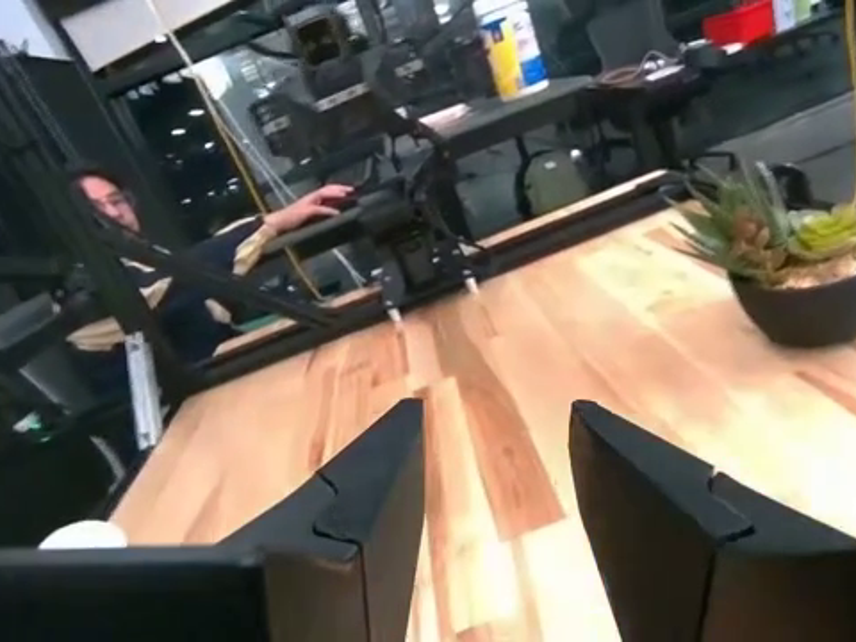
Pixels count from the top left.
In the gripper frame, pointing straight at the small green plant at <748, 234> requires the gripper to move down.
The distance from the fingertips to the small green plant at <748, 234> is 14 inches.
